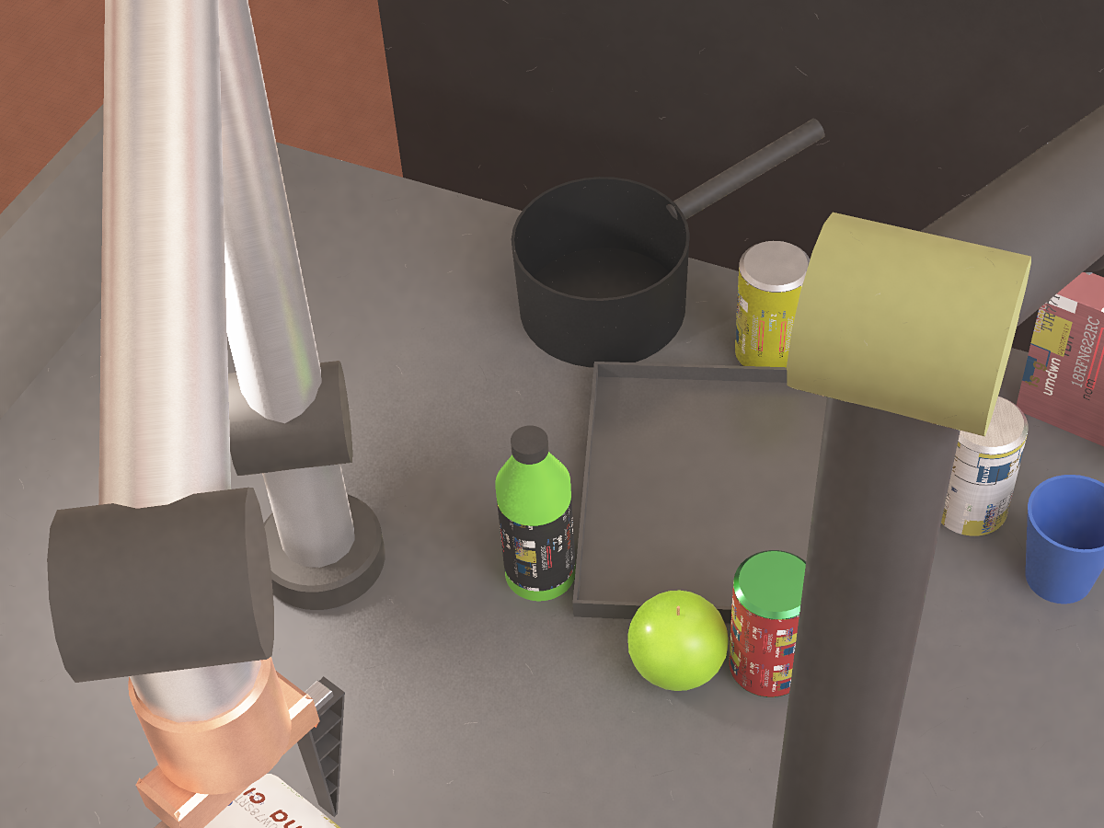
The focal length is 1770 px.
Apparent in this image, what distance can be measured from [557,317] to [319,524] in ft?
1.077

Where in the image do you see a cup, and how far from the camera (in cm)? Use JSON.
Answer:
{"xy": [1069, 525], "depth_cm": 151.4}

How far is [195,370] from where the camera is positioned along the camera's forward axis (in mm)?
871

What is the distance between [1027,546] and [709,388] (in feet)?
1.118

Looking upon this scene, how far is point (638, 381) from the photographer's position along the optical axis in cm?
168.7

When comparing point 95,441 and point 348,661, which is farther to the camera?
point 95,441

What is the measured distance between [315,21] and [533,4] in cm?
135.7

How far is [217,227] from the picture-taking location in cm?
92.9

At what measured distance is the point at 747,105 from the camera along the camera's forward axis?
2073 mm

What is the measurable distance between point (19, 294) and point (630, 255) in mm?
597

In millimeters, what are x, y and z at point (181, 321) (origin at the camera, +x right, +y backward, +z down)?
(-184, -881, -46)

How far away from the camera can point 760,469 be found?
161.0cm

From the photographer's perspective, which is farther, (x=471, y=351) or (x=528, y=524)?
(x=471, y=351)

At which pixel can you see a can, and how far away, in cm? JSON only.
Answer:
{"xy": [985, 473], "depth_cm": 148.3}

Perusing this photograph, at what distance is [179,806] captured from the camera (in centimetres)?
91.4

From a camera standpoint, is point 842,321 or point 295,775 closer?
point 842,321

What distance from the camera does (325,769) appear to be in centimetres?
102.7

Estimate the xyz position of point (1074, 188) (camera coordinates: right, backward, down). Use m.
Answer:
(0.227, -0.768, -0.098)

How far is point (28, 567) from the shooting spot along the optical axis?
62.15 inches
